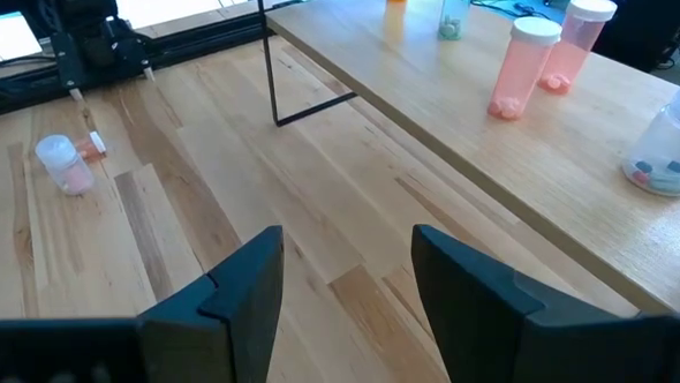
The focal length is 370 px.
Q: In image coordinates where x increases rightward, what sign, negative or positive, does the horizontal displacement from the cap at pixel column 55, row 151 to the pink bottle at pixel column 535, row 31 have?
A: positive
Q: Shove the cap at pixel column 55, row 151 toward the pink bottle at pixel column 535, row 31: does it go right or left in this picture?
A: right
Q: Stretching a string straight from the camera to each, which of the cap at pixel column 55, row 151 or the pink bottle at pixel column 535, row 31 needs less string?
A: the pink bottle
